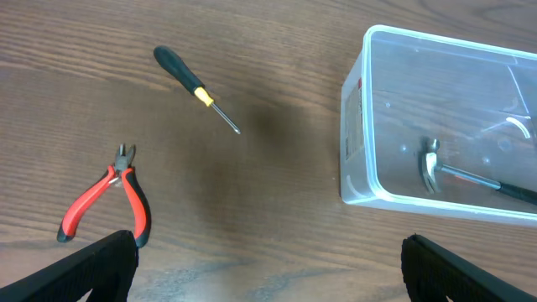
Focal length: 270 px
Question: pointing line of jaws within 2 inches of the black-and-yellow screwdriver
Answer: No

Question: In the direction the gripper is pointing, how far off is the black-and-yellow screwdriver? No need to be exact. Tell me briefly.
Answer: Still 11 inches.

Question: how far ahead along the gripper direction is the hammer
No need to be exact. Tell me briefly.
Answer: Close to 9 inches.

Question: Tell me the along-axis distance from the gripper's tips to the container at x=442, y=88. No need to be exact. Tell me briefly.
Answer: Looks like 12 inches.

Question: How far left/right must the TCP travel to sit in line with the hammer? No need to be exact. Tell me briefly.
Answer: 8 inches to the right, roughly.

